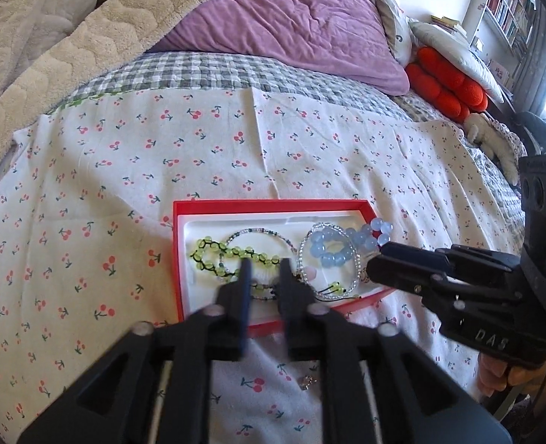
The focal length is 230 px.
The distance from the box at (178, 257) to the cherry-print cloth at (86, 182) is fifteen centimetres.
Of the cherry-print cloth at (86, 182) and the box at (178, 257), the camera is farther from the cherry-print cloth.
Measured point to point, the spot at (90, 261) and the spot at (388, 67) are eighty-three centimetres apart.
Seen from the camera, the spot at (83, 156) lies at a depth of eighteen centimetres.
